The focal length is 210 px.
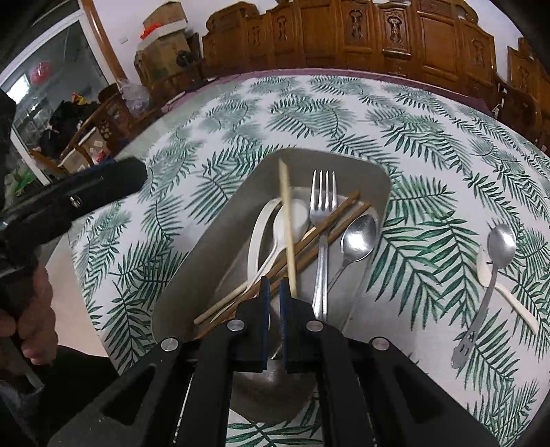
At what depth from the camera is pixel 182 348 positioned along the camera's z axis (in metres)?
0.066

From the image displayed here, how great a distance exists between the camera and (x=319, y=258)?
0.174 meters

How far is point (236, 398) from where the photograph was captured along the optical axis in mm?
128

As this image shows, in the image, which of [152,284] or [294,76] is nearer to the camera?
[152,284]

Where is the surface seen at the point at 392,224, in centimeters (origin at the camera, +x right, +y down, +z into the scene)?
(11.7, -0.7, 18.6)

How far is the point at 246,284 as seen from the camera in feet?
0.581

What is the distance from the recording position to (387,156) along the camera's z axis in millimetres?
242

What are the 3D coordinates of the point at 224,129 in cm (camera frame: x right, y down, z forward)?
(-10.2, -21.1, 39.2)

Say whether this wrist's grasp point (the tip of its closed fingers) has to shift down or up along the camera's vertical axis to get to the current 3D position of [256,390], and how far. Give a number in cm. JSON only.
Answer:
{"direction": "down", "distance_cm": 8.6}

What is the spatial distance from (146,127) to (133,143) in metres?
1.081

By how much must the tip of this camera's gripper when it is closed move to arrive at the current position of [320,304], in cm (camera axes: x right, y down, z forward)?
(3.6, 2.0, 2.7)

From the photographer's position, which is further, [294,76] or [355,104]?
[294,76]

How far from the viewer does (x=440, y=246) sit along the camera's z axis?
0.516 ft

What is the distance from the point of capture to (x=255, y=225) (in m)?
0.192

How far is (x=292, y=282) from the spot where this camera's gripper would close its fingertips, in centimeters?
3.8

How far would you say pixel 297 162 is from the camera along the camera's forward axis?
0.208m

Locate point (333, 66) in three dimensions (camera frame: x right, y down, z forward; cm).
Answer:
(34.8, -95.5, 91.4)

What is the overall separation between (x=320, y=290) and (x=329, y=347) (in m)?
0.097

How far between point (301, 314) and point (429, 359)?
127 millimetres

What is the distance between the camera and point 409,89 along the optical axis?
377 millimetres

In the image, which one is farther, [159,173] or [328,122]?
[159,173]

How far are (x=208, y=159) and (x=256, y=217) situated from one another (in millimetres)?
183

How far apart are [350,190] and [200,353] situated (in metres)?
0.193

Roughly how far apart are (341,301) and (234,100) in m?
0.575

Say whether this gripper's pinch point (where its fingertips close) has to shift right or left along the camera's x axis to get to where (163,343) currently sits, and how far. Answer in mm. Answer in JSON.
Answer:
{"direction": "left", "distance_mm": 43}

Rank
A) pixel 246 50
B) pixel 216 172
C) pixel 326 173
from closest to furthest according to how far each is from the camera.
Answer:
1. pixel 326 173
2. pixel 216 172
3. pixel 246 50

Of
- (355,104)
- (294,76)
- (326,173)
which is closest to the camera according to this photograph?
(326,173)
